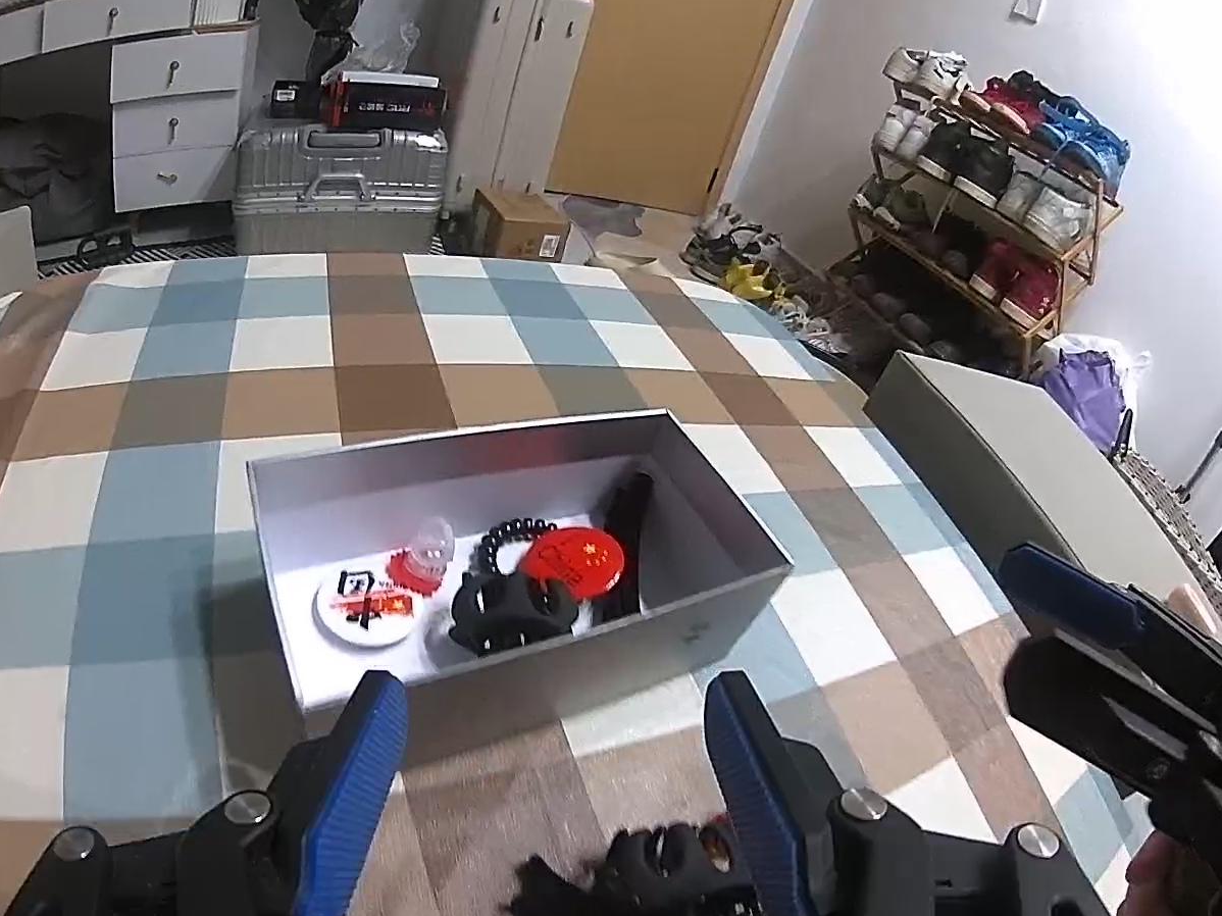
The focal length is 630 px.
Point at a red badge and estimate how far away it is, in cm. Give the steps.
Position in the image: (575, 560)
Opposite edges: (535, 538), (619, 580)
Size in pixels = √((619 − 535)² + (580 − 538)²) = 94 px
True size ≈ 4.2 cm
Depth = focal length × true size / size in pixels = 630 × 4.2 / 94 = 28.1 cm
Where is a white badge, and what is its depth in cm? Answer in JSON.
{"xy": [366, 606], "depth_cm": 23.8}
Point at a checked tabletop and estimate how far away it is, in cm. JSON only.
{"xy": [167, 405], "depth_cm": 29.5}
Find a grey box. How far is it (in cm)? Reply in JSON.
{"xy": [718, 502], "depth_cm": 26.1}
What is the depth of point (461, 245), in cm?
150.7
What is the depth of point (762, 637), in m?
0.289
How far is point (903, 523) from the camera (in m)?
0.388
